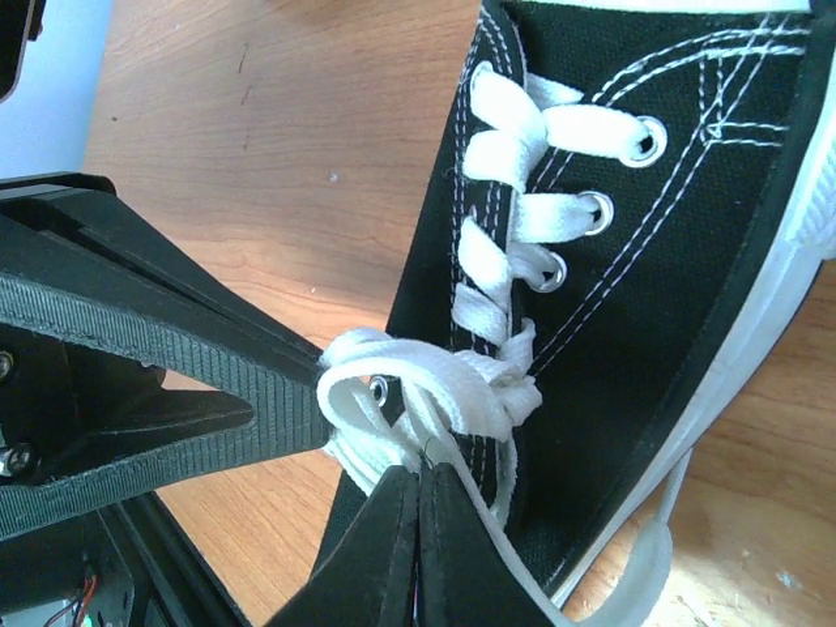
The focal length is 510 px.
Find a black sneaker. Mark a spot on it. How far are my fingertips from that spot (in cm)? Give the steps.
Where the fingertips would meet: pixel (424, 494), depth ≈ 9.5 cm
Black sneaker: pixel (625, 235), depth ≈ 10.3 cm
Ahead = object depth - fingertip depth = 10.3 - 9.5 = 0.8 cm
Right of the fingertips ≈ 4.1 cm
Down from the fingertips ≈ -4.9 cm
Distance = sqrt(ahead^2 + right^2 + down^2) = sqrt(0.8^2 + 4.1^2 + (-4.9)^2) = 6.4 cm
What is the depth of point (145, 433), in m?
0.113
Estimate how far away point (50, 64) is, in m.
0.537
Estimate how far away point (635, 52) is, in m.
0.096
